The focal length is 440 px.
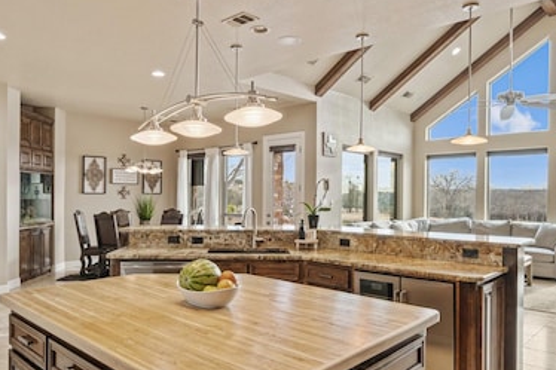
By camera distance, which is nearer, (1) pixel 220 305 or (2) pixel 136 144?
(1) pixel 220 305

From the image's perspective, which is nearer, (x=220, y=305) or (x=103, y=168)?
(x=220, y=305)

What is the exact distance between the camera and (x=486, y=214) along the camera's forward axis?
8.91m

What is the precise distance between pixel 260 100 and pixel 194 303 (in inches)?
38.5

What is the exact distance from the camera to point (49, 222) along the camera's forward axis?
715 centimetres

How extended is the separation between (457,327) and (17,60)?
192 inches

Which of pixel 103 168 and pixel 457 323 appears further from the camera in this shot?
pixel 103 168

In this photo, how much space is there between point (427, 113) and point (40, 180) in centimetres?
774

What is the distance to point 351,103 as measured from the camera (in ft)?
26.7

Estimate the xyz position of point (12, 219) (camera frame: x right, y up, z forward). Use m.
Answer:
(-3.56, -0.47, 5.81)

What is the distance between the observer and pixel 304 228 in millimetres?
4064

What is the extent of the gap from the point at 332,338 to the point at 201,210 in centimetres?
771

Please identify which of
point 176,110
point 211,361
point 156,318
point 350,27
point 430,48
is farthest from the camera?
point 430,48

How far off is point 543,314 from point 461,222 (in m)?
3.67

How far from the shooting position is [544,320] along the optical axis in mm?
4837

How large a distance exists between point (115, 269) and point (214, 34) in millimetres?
2245

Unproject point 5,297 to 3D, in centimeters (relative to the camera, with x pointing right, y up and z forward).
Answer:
(-117, -49, 184)

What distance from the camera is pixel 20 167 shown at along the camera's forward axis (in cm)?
616

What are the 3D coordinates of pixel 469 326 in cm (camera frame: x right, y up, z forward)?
(117, -87, 269)

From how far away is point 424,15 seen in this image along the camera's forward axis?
3.64 metres

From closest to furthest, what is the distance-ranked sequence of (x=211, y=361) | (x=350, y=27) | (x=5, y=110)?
(x=211, y=361) < (x=350, y=27) < (x=5, y=110)

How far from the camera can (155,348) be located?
4.24ft

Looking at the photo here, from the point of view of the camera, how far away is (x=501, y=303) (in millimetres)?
2972
